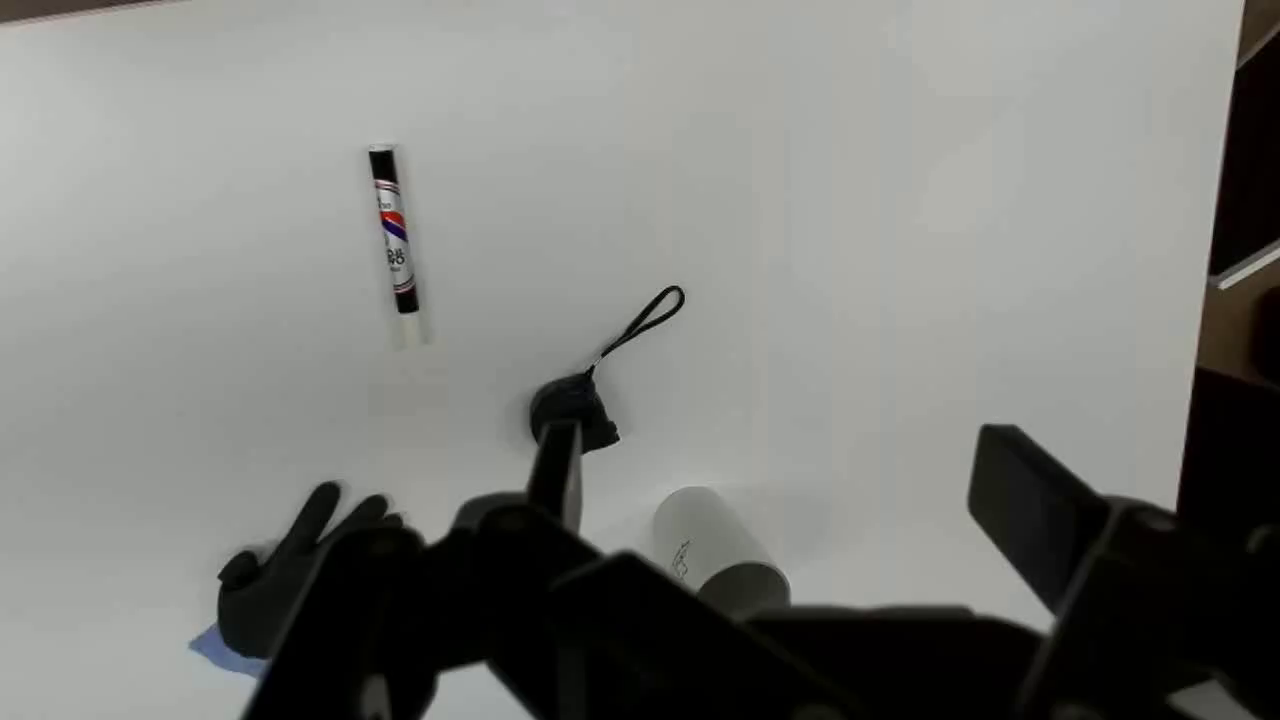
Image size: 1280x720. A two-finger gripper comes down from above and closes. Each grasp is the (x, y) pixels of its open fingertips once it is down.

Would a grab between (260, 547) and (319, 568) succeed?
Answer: Yes

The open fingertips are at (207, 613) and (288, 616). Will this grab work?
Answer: Yes

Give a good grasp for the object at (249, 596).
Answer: [[221, 562], [320, 593]]

